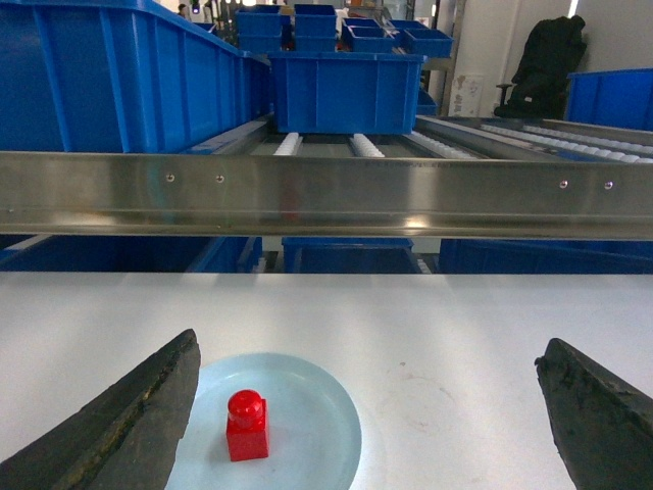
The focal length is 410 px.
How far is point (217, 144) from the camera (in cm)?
55.9
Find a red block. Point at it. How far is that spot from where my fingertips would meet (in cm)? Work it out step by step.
Where the fingertips would meet: pixel (370, 346), depth ~ 10.1 cm
Red block: pixel (247, 425), depth ~ 31.2 cm
Ahead = object depth - fingertip depth = 31.2 - 10.1 = 21.1 cm
Right of the fingertips ~ -7.6 cm
Down from the fingertips ~ 10.9 cm
Straight-line distance = sqrt(ahead**2 + right**2 + down**2) = sqrt(21.1**2 + (-7.6)**2 + 10.9**2) = 24.9 cm
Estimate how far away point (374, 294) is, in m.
0.550
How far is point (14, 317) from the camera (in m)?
0.483
